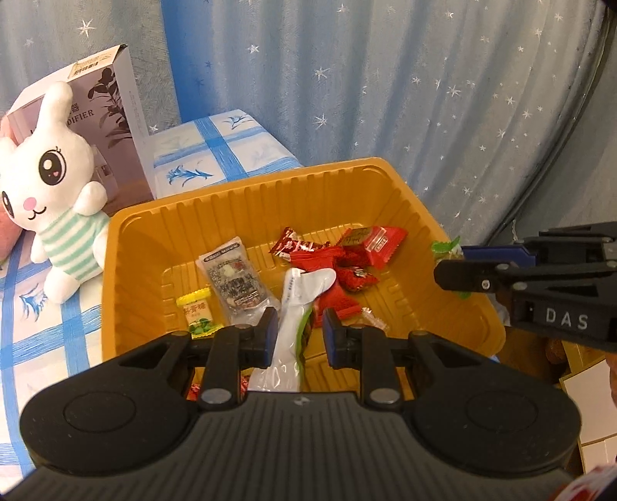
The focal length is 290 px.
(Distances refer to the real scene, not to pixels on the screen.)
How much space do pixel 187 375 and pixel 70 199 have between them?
214 millimetres

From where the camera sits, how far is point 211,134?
0.426 metres

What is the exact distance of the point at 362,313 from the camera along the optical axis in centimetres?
23.8

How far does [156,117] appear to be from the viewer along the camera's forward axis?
0.420 meters

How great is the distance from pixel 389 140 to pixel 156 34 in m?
0.561

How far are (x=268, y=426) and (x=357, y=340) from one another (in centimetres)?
5.6

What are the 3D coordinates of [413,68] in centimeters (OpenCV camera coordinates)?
(24.7, -38.7, 51.2)

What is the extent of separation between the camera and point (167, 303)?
24.0 centimetres

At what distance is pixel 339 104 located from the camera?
1.724 ft

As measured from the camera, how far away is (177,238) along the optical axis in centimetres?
25.0

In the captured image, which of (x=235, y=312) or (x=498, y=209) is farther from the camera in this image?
(x=498, y=209)

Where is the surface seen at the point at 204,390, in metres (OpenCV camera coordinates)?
(-0.024, 0.036, 0.062)

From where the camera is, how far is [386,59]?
0.427m

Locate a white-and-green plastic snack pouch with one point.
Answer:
(293, 328)

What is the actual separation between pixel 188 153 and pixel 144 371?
390 millimetres

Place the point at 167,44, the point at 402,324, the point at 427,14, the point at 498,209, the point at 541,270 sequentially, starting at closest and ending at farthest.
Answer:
the point at 541,270 → the point at 402,324 → the point at 167,44 → the point at 427,14 → the point at 498,209

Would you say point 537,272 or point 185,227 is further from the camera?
point 185,227

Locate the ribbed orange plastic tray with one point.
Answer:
[247, 200]

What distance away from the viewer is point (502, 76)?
56.2 centimetres
